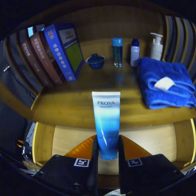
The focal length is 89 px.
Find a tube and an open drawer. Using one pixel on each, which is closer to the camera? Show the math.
Tube: at (106, 119), depth ≈ 11.2 cm
Open drawer: at (150, 138), depth ≈ 26.4 cm
Comparison: 11.2 < 26.4
Answer: tube
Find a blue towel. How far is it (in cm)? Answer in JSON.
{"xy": [165, 81], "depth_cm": 16.9}
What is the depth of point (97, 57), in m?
0.310
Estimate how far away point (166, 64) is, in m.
0.215
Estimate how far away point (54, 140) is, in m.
0.285
